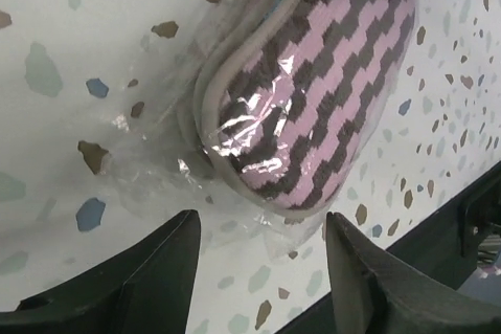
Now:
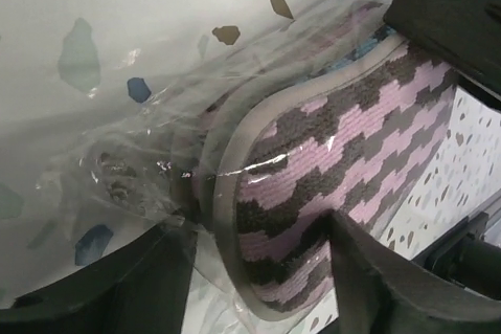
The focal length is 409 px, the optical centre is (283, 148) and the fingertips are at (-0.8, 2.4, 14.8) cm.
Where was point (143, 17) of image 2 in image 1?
[86, 31]
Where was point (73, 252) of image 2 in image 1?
[75, 221]
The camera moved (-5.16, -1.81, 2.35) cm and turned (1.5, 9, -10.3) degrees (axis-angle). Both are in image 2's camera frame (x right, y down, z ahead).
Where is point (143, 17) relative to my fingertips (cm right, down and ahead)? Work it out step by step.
Match in image 1: (86, 31)
Lens distortion: small
Without the rotation = (86, 31) rotated by (-1.5, -9, 10.3) degrees = (29, -10)
Shift in x = 29 - 143 = -114 px
Pixels from centre = 29 - 283 = -254 px
Depth = (focal length · move right - pixels from centre · move ahead) / shift = (409 · (-5.16) - (-254) · 2.35) / (-114) = (-2110.44 - (-596.9)) / (-114) = -1513.54 / (-114) = 13.3 cm
Right of the camera = (x - centre x) · depth / focal length = (143 - 283) · 13.3 / 409 = -4.6 cm
Down from the camera = (y - centre y) · depth / focal length = (17 - 148) · 13.3 / 409 = -4.3 cm
Offset = (right, down, depth) - fingertips = (-4.6, -4.3, 13.3) - (-0.8, 2.4, 14.8) = (-3.8, -6.7, -1.5) cm
Between the fingers? no
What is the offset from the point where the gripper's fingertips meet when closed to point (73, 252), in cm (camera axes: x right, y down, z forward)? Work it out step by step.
Match in image 1: (75, 221)
Lens distortion: small
Without the rotation = (75, 221) rotated by (-1.5, -9, 10.3) degrees = (-27, 191)
Shift in x = -27 - 73 = -100 px
Pixels from centre = -27 - 283 = -310 px
Depth = (focal length · move right - pixels from centre · move ahead) / shift = (409 · (-5.16) - (-310) · 2.35) / (-100) = (-2110.44 - (-728.5)) / (-100) = -1381.94 / (-100) = 13.8 cm
Right of the camera = (x - centre x) · depth / focal length = (73 - 283) · 13.8 / 409 = -7.1 cm
Down from the camera = (y - centre y) · depth / focal length = (252 - 148) · 13.8 / 409 = 3.5 cm
Offset = (right, down, depth) - fingertips = (-7.1, 3.5, 13.8) - (-0.8, 2.4, 14.8) = (-6.3, 1.1, -1.0) cm
Between the fingers? no
